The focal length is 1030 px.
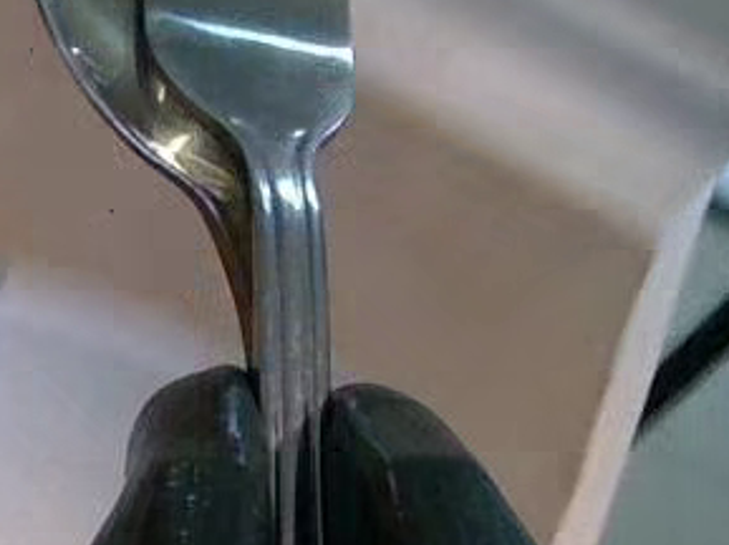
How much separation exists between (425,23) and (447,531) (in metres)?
0.378

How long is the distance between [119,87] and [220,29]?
14 mm

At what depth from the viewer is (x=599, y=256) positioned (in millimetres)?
386

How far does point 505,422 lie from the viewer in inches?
12.55

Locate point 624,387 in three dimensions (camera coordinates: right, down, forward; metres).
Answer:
(0.082, 0.038, 0.347)

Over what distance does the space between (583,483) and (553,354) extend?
0.048 meters

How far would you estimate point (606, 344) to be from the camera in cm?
35.8

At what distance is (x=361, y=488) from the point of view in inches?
3.04

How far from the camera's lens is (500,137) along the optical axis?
410 mm

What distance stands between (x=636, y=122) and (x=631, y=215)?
0.040 m

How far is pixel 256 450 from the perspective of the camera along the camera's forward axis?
8.3 cm

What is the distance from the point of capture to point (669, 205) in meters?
0.418

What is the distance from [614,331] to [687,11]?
12.5 centimetres

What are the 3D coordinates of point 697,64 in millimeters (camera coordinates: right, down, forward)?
(121, -77, 410)

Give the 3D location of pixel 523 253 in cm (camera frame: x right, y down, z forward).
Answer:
(5.4, -0.6, 37.4)

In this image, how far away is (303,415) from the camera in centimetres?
9.5

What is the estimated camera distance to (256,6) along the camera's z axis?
12.5 cm
